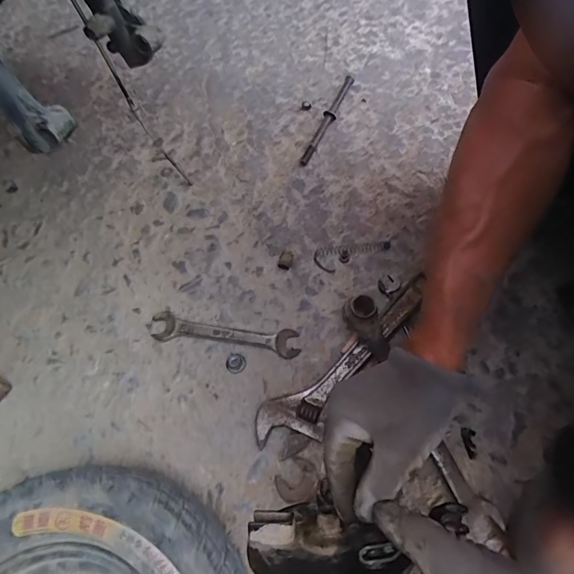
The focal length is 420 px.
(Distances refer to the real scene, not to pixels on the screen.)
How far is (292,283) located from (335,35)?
54.8 cm

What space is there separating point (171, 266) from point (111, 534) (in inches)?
13.13

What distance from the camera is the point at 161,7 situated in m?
0.931

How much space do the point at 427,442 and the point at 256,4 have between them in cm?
91.5

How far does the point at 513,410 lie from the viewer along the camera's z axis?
1.498ft

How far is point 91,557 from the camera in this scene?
368mm

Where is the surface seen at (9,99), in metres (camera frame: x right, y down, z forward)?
(-0.227, -0.153, 0.340)

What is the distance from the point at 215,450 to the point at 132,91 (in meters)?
0.665

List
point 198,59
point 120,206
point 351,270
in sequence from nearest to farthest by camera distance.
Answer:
point 351,270
point 120,206
point 198,59

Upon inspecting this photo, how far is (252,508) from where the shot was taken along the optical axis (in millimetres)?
434

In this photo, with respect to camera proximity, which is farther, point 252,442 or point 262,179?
point 262,179

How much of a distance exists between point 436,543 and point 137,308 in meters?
0.438

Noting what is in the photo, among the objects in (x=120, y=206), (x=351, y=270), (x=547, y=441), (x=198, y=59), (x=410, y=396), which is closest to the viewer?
(x=410, y=396)

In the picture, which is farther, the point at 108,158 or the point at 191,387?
the point at 108,158

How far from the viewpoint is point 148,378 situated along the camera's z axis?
0.509 meters

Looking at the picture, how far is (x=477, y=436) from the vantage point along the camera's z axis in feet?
1.476

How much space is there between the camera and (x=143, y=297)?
567mm

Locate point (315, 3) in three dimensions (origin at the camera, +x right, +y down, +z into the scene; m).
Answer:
(0.060, -0.594, 0.870)

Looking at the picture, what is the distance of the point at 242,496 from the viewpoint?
440mm

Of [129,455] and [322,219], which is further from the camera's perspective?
[322,219]

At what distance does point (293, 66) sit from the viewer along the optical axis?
0.768 metres

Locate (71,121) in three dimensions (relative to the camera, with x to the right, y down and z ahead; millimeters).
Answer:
(-186, -143, 359)

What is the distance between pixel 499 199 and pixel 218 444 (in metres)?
0.371
